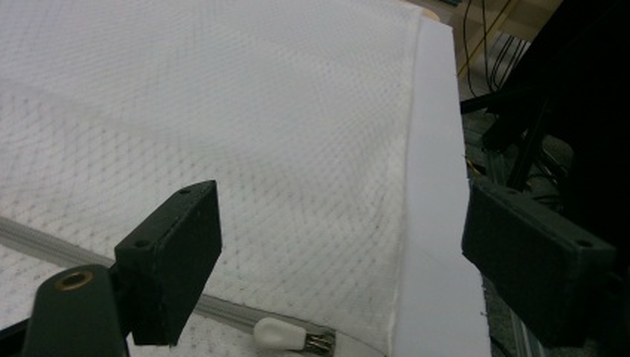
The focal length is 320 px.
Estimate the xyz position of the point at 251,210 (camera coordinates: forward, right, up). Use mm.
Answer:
(171, -33, -17)

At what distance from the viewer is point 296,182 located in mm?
193

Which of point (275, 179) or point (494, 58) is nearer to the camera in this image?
point (275, 179)

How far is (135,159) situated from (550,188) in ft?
5.212

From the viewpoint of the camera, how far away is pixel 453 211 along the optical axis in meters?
0.209

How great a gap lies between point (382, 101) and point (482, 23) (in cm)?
130.3

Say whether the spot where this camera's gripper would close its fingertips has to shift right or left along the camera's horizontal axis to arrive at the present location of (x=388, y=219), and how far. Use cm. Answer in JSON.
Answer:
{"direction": "right", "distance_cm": 3.5}

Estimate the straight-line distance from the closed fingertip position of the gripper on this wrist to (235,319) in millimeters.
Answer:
72

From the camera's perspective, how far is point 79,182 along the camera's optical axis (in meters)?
0.157

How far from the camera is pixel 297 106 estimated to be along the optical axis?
0.237 metres

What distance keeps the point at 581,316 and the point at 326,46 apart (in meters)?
0.282

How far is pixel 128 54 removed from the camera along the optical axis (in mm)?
228

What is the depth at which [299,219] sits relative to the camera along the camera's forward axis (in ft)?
0.580

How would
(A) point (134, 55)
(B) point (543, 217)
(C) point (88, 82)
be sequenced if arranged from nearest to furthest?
(B) point (543, 217), (C) point (88, 82), (A) point (134, 55)

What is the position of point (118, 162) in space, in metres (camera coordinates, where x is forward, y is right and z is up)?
(0.168, -0.103, 0.008)

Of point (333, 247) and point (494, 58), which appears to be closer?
point (333, 247)

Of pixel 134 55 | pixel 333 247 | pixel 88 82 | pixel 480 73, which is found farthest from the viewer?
pixel 480 73

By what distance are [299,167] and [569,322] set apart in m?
0.153

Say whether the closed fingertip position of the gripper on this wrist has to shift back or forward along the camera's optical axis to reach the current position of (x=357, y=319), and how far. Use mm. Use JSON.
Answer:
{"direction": "forward", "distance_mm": 36}

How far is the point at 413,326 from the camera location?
0.503 feet

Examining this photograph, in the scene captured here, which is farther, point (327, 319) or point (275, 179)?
point (275, 179)

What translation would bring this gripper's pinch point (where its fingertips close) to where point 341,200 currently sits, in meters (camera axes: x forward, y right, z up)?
(0.080, 0.007, -0.006)

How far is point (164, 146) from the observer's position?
0.600 feet

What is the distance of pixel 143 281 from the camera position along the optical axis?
0.208 feet

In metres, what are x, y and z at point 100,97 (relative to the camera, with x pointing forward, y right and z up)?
(0.195, -0.130, 0.049)

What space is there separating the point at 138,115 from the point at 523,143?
1.352 meters

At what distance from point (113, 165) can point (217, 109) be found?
7.3cm
